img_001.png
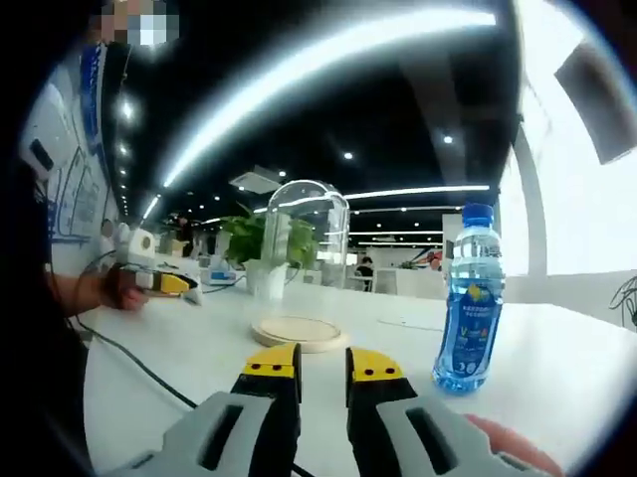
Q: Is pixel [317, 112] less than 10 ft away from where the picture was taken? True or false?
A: True
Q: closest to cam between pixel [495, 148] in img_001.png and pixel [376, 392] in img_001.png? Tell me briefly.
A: Pixel [376, 392] in img_001.png.
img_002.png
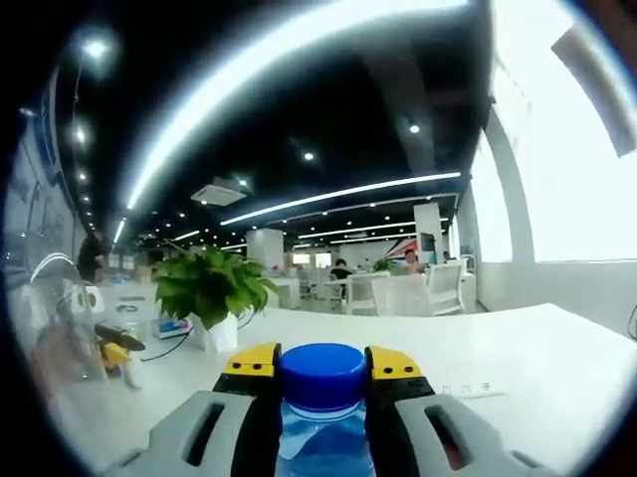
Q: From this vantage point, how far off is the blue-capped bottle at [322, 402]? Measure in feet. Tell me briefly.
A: Its depth is about 0.2 ft.
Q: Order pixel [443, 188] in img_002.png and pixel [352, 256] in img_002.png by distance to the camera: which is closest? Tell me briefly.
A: Pixel [443, 188] in img_002.png is closer.
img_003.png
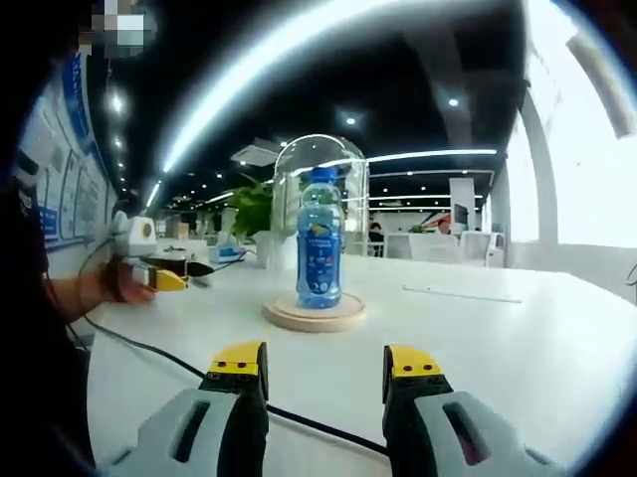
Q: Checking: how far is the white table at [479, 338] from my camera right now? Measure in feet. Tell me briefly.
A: The camera is 0.6 ft from the white table at [479, 338].
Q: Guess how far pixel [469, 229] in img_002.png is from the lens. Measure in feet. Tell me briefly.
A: It's roughly 12.7 ft from the lens.
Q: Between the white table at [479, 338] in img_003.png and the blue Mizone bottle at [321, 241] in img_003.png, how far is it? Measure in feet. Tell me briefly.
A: Around 0.8 ft.
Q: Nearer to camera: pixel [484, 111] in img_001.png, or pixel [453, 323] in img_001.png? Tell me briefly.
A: I'd say pixel [453, 323] in img_001.png.
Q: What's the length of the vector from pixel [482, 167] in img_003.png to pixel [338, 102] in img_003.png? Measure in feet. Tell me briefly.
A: approx 11.8 ft
